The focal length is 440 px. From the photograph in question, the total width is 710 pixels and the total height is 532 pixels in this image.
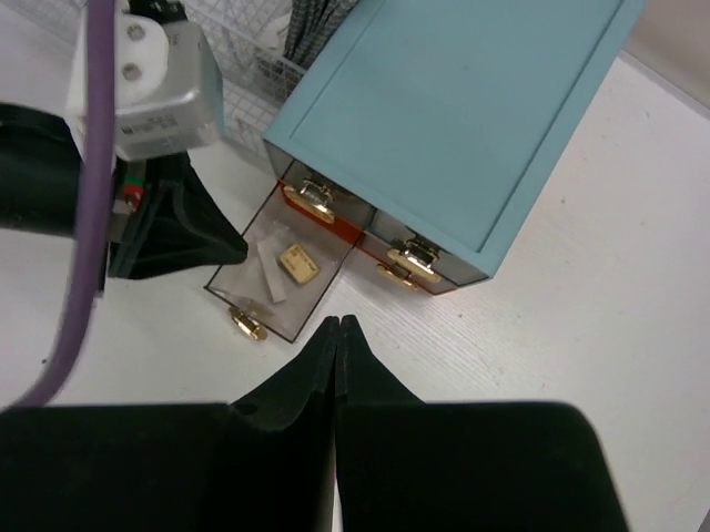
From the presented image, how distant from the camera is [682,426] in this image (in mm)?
403

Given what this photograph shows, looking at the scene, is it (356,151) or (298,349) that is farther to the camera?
(298,349)

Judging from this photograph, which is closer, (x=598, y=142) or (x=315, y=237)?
(x=315, y=237)

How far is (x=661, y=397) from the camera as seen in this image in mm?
406

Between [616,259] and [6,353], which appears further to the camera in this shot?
[616,259]

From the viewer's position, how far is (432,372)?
0.395 meters

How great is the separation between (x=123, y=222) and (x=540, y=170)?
0.235m

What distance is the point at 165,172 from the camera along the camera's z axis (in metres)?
0.197

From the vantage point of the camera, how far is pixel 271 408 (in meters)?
0.074

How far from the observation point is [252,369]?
1.261 feet

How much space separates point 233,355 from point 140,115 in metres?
0.268

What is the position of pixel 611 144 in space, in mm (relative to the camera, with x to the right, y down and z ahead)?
(258, -126, 440)

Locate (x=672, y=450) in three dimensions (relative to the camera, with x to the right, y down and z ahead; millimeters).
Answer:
(291, 167, 399)

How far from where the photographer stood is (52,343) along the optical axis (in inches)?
14.81

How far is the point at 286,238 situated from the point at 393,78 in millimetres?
181

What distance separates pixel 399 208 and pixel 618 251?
0.282 meters

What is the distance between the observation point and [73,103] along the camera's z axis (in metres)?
0.153
